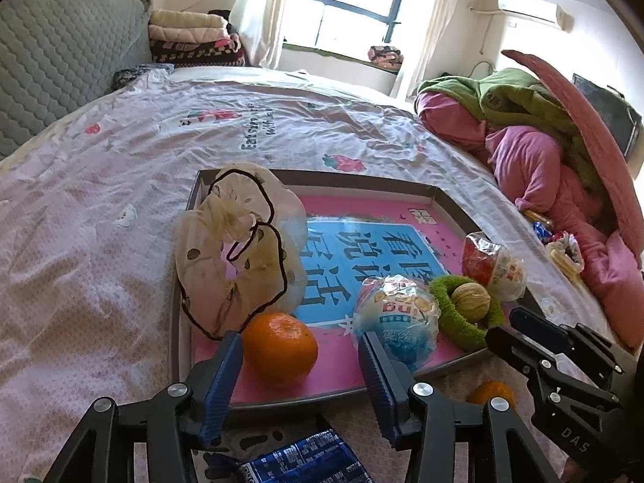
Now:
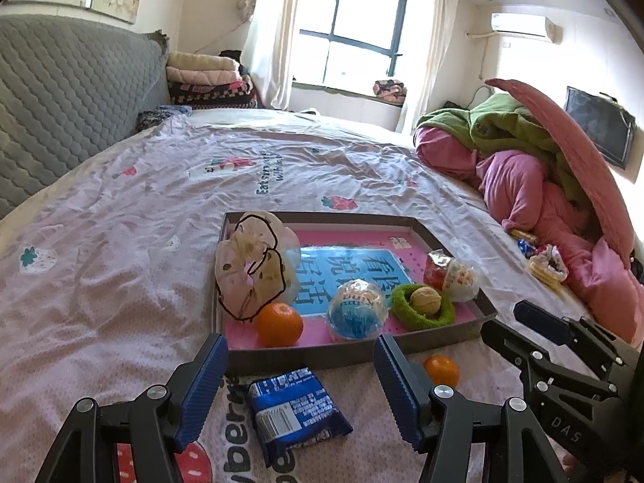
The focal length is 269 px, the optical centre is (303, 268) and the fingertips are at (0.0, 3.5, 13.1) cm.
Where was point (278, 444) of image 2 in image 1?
out of view
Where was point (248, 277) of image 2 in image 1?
[228, 266]
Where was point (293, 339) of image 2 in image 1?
[302, 374]
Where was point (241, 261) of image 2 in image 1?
[217, 242]
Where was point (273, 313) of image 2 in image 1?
[271, 333]
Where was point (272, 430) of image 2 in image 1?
out of view
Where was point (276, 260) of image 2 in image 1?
[272, 242]
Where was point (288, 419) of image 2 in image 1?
out of view
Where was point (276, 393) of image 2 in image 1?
[284, 477]
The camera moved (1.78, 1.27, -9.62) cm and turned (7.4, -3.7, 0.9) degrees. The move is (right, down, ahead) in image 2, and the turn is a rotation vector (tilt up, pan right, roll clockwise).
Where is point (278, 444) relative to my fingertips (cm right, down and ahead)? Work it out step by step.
In image 1: out of view, so can't triangulate
Depth ~ 14.6 cm
Right of the camera ~ -1.6 cm
Down from the camera ~ 11.4 cm
From the fingertips = (right, down, depth) - fingertips = (-1.6, 11.4, 14.6) - (0.0, 3.5, 13.1) = (-1.6, 7.9, 1.5) cm
Between the fingers? no
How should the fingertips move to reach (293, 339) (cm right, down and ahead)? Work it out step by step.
In image 1: (302, 374)
Lens distortion: small
Corrected for the turn = (302, 374) rotated by (-7.4, 3.7, -0.9) degrees = (322, 417)
Parallax in y = 417 - 339 = 78 px
Pixels from centre = 417 - 268 = 149 px
Depth = (focal length * move down - pixels from centre * move ahead) / parallax = (269 * 1.27 - 149 * (-9.62)) / 78 = (341.63 - (-1433.38)) / 78 = 1775.01 / 78 = 22.8 cm
Right of the camera ~ -0.9 cm
Down from the camera ~ 6.2 cm
From the fingertips = (right, down, depth) - fingertips = (-0.9, 6.2, 22.8) - (0.0, 3.5, 13.1) = (-0.9, 2.7, 9.7) cm
Between the fingers? no
